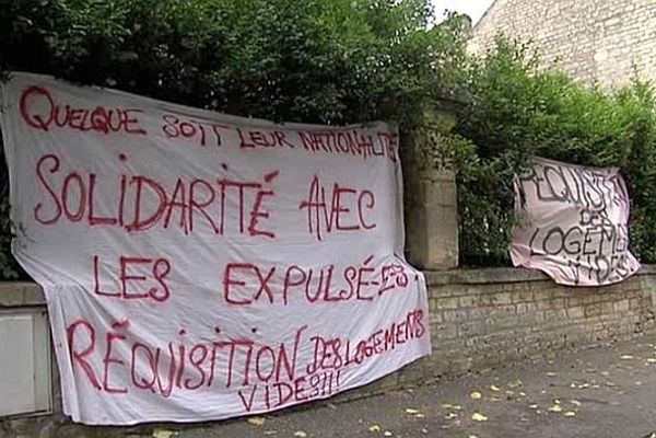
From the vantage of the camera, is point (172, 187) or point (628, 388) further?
point (628, 388)

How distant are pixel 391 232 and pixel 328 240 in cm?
88

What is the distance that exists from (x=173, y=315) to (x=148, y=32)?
1.82 m

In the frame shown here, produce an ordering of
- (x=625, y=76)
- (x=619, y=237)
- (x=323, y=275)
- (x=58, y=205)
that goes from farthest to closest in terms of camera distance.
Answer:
(x=625, y=76), (x=619, y=237), (x=323, y=275), (x=58, y=205)

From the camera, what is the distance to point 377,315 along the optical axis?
630 cm

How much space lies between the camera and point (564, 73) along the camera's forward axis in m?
9.38

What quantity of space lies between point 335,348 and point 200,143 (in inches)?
74.6

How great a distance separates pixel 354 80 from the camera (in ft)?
18.7

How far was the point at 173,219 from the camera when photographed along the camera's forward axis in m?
5.09

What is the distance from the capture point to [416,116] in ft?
22.0

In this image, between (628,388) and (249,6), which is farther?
(628,388)

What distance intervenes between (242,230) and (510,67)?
3.81m

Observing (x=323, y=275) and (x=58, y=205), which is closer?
(x=58, y=205)

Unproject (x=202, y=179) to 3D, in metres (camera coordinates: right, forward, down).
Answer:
(-0.87, 5.27, -0.28)

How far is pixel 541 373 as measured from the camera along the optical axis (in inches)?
294

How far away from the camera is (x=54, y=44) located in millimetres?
4223

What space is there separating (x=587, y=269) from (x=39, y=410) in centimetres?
645

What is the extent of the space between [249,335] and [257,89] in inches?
69.7

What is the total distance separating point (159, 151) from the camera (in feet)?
16.7

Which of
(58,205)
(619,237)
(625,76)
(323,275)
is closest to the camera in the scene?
(58,205)

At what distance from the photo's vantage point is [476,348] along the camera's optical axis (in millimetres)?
7348

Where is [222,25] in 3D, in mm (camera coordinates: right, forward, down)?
(-703, 5082, -1286)

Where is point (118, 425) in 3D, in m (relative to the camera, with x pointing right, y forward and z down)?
(-1.29, 4.70, 1.27)
